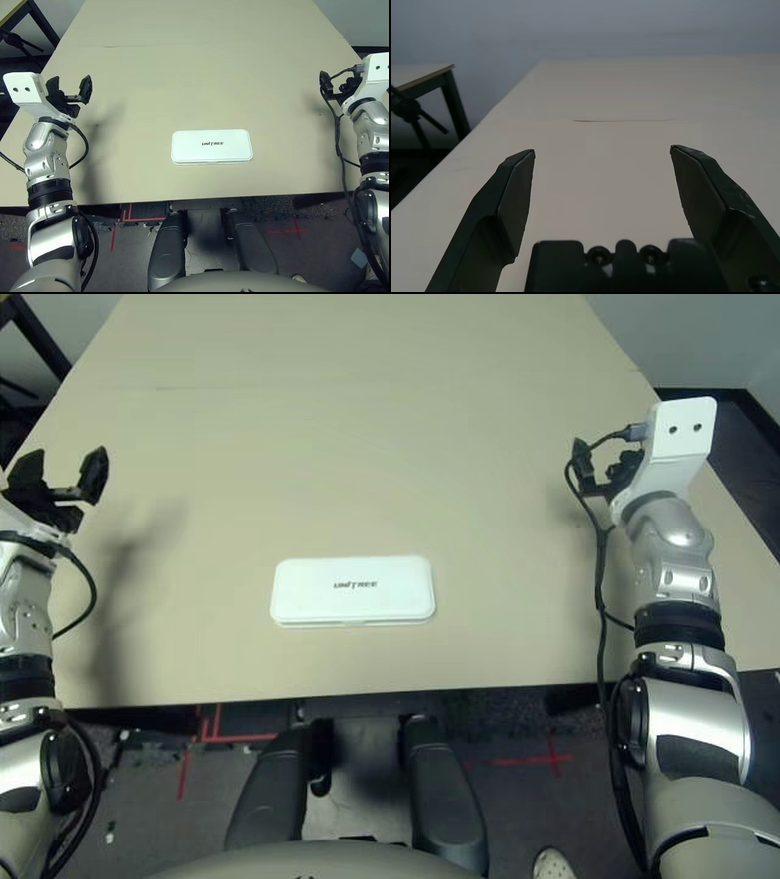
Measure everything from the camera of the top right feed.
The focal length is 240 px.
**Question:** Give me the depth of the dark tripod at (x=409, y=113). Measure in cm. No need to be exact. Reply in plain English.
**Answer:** Roughly 50 cm from the viewpoint.

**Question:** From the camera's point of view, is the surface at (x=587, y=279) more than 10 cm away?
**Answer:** Nope

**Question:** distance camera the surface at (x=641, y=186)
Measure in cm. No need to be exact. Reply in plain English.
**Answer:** Its depth is about 29 cm.

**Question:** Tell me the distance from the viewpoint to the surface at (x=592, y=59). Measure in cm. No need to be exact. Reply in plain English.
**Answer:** It's 94 cm away.

